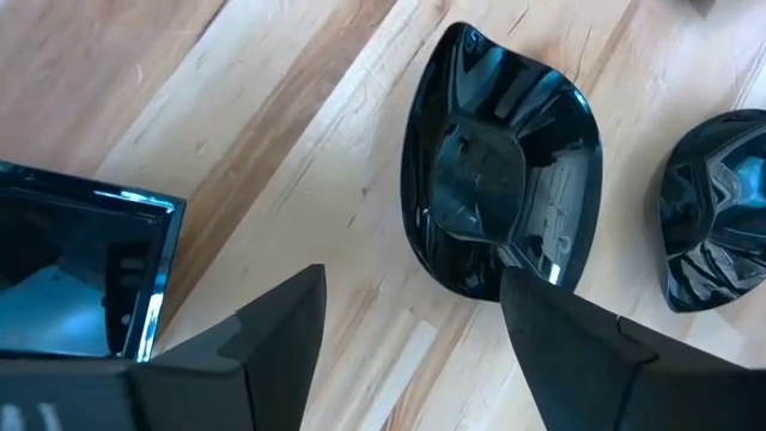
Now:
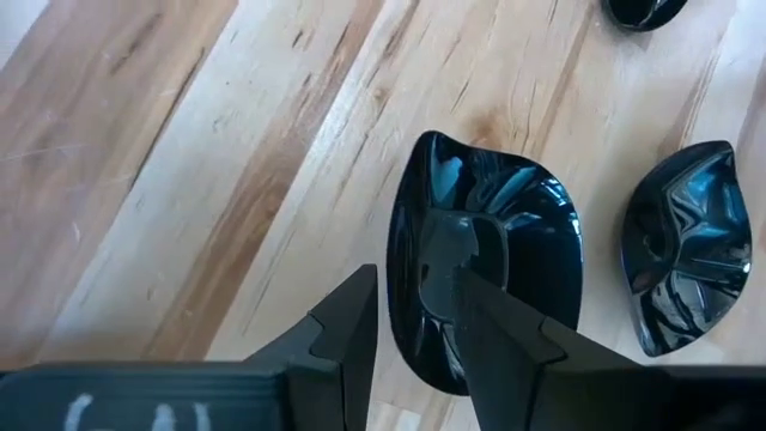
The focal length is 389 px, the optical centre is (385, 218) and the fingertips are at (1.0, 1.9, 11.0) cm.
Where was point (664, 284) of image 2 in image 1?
[698, 249]
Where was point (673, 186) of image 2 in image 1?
[714, 156]
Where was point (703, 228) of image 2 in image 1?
[744, 198]
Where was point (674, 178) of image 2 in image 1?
[716, 149]
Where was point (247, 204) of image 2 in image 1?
[301, 82]
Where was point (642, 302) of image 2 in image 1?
[670, 263]
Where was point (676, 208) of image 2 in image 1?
[714, 180]
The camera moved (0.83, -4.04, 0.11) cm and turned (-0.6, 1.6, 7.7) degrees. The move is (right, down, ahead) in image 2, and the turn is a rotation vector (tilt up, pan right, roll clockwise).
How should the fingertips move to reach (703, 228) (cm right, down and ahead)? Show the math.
Match in image 1: (744, 198)
Lens distortion: small
With the camera's turn undone = (744, 198) rotated by (0.6, -1.6, -7.7) degrees = (719, 148)
Shift in y = 148 - 228 = -80 px
Pixels from centre = 148 - 218 = -70 px
Depth = (focal length * move down - pixels from centre * move ahead) / shift = (389 * (-4.04) - (-70) * 0.11) / (-80) = (-1571.56 - (-7.7)) / (-80) = -1563.86 / (-80) = 19.5 cm
Right of the camera: about 16.2 cm
Down from the camera: about 0.5 cm
From the fingertips = (right, down, depth) - fingertips = (16.2, 0.5, 19.5) - (1.0, 1.9, 11.0) = (15.2, -1.4, 8.5) cm
Would closing now pinch that exact spot? no
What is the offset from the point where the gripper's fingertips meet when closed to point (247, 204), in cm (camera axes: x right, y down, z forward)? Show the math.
Match in image 1: (301, 82)
Lens distortion: small
With the camera's turn undone = (301, 82) rotated by (0.6, -1.6, -7.7) degrees = (271, 90)
Shift in y = 90 - 204 = -114 px
Pixels from centre = 90 - 218 = -128 px
Depth = (focal length * move down - pixels from centre * move ahead) / shift = (389 * (-4.04) - (-128) * 0.11) / (-114) = (-1571.56 - (-14.08)) / (-114) = -1557.48 / (-114) = 13.7 cm
Right of the camera = (x - centre x) * depth / focal length = (247 - 385) * 13.7 / 389 = -4.9 cm
Down from the camera = (y - centre y) * depth / focal length = (204 - 218) * 13.7 / 389 = -0.5 cm
From the fingertips = (right, down, depth) - fingertips = (-4.9, -0.5, 13.7) - (1.0, 1.9, 11.0) = (-5.9, -2.4, 2.7) cm
Would closing now pinch that exact spot? no
